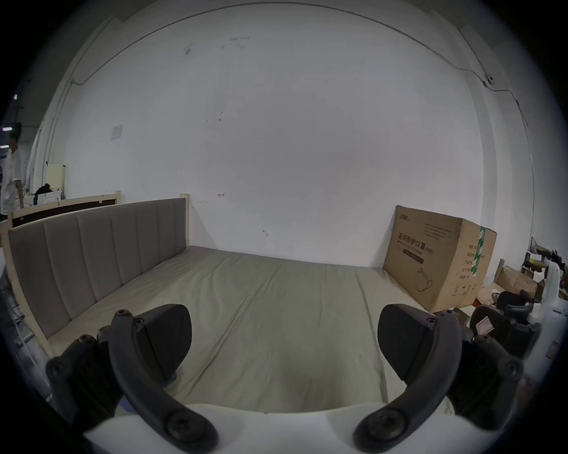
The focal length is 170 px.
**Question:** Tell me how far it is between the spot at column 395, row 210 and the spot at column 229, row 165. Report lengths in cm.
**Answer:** approx 123 centimeters

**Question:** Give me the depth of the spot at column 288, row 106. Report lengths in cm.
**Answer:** About 96 centimeters.

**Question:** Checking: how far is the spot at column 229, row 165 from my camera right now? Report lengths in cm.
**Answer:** That's 105 centimeters.

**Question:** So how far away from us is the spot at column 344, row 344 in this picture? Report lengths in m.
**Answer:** Somewhere near 0.45 meters.

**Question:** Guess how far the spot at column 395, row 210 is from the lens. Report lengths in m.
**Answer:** It's roughly 1.08 meters from the lens.

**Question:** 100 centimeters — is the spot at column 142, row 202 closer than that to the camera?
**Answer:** Yes.

